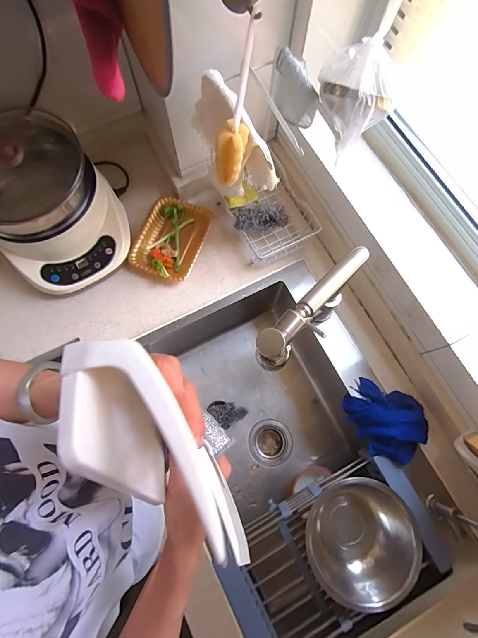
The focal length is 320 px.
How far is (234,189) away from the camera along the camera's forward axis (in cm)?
61.3

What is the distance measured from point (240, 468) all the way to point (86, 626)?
1.636 feet

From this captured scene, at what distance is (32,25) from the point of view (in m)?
0.581

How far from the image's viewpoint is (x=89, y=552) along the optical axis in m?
0.320

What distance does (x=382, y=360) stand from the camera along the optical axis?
686mm

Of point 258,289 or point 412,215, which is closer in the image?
point 412,215

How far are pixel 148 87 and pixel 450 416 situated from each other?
926 mm

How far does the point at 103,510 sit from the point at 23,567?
0.348 ft

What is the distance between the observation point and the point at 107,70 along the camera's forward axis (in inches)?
18.44

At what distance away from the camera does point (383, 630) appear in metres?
0.548

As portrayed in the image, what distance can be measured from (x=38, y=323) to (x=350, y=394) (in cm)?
68.8

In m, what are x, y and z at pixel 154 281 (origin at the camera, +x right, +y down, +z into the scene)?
(-0.190, -0.084, 0.721)

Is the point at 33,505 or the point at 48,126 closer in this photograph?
the point at 33,505

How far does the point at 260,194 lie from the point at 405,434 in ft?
1.913

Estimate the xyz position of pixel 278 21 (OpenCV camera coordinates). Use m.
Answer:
(0.064, -0.489, 0.531)

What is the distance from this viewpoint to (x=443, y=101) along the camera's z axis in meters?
0.743

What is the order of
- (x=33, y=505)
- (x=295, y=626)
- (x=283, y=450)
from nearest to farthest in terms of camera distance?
(x=33, y=505) < (x=295, y=626) < (x=283, y=450)

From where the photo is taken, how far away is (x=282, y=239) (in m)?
0.715

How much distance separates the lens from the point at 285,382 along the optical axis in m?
0.857

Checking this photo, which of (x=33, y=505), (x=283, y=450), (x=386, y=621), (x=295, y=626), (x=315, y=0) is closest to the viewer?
(x=33, y=505)

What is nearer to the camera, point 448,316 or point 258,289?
point 448,316

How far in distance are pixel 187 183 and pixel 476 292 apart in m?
0.616

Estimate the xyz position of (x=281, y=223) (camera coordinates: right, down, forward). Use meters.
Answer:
(0.092, -0.207, 0.698)
